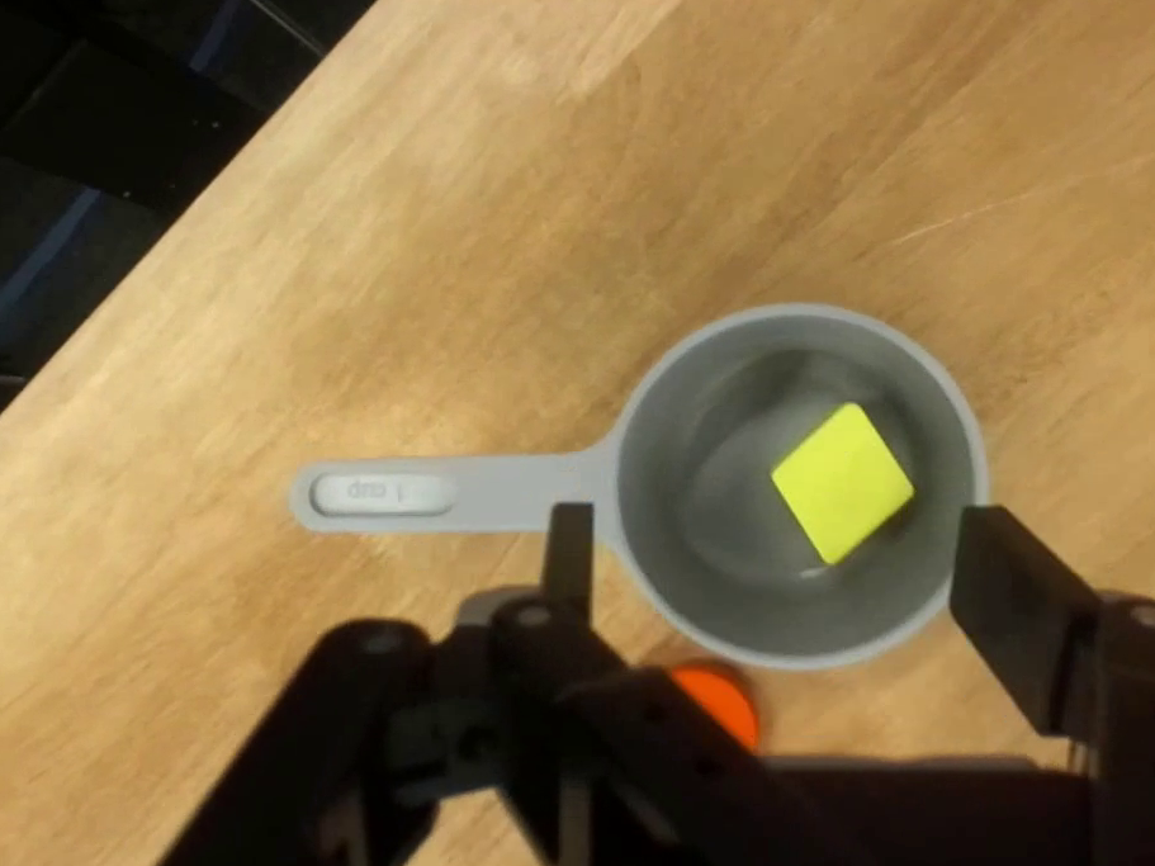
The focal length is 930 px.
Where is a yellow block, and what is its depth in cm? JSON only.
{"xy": [839, 481], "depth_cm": 23.4}
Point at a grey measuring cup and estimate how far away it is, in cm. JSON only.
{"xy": [784, 610], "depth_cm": 24.5}
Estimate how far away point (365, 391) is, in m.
0.295
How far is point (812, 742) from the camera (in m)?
0.274
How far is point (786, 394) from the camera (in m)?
0.269
